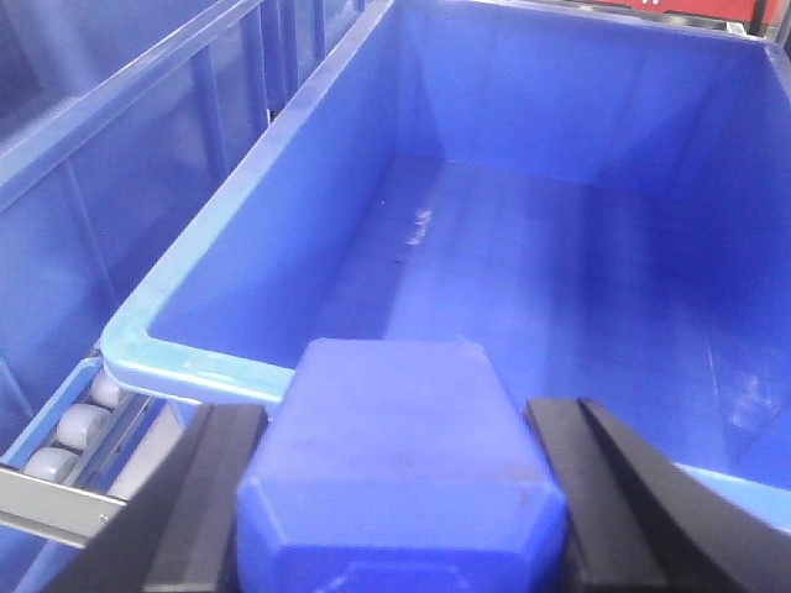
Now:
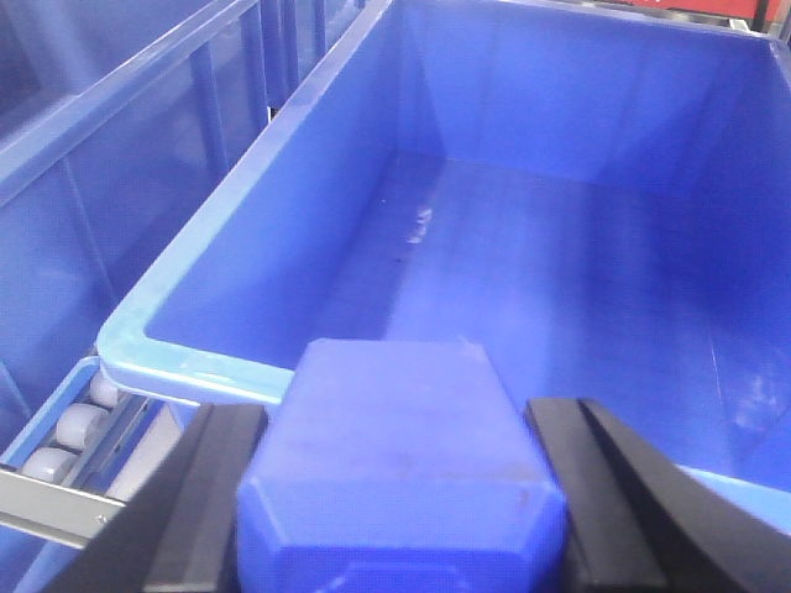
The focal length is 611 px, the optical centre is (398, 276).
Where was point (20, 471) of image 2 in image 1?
[22, 470]
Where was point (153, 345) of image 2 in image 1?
[156, 344]
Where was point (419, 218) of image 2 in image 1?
[418, 219]
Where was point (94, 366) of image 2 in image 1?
[95, 367]
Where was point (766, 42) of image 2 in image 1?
[762, 46]
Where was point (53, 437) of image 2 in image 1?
[55, 437]
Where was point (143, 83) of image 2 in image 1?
[145, 86]
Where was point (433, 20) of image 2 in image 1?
[432, 23]
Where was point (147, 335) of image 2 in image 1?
[150, 334]
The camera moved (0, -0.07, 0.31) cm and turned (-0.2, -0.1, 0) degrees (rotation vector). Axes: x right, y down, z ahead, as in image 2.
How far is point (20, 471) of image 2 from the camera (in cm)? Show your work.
Same point in image 1: (22, 470)
Lens distortion: small
With the camera's turn undone = (22, 470) rotated by (0.2, 0.1, 0) degrees = (24, 467)
Disparity in x = 24 - 20 = 4 px, too small to triangulate
Depth: about 37.7 cm
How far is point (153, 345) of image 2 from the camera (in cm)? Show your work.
Same point in image 1: (156, 344)
Lens distortion: small
With the camera's turn undone = (156, 344) rotated by (0.2, 0.1, 0) degrees = (157, 342)
Disparity in x = 157 - 153 = 4 px, too small to triangulate
Depth: about 25.0 cm
